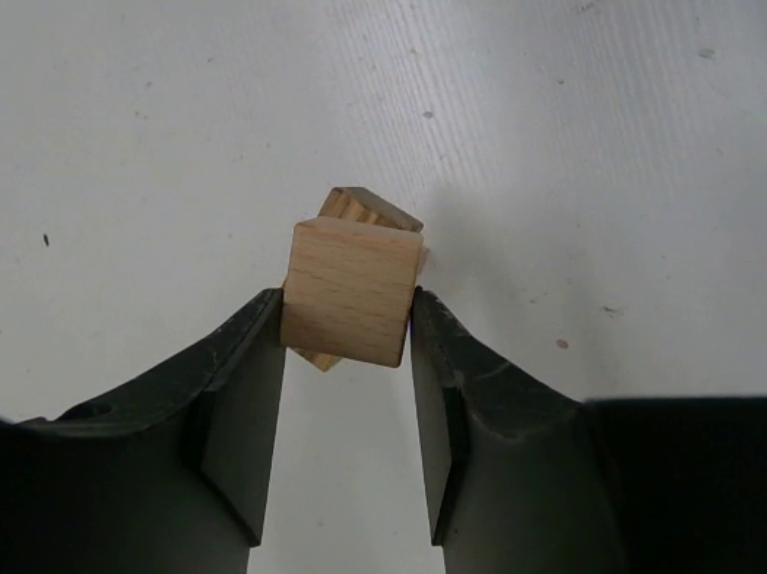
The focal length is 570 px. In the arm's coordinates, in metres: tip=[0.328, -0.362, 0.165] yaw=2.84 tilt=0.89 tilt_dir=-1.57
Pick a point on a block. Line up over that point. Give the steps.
Block: pixel (349, 288)
Where the gripper would land: (345, 304)
Offset right in the image ≈ 0.007 m
Offset up in the image ≈ 0.006 m
Image right, in the arm's axes = (cos(yaw), sin(yaw)) = (cos(2.84), sin(2.84)) = (-0.955, 0.297)
Image up, in the arm's axes = (-sin(yaw), cos(yaw)) = (-0.297, -0.955)
Move = offset right * image right + offset up * image up = 0.007 * (-0.955, 0.297) + 0.006 * (-0.297, -0.955) = (-0.008, -0.004) m
Target = tip + move = (0.328, -0.362) + (-0.008, -0.004) = (0.320, -0.366) m
Distance to move = sqrt((-0.008)^2 + (-0.004)^2) = 0.009 m
Lined up before moving (within 0.02 m)? 0.009 < 0.02, so yes
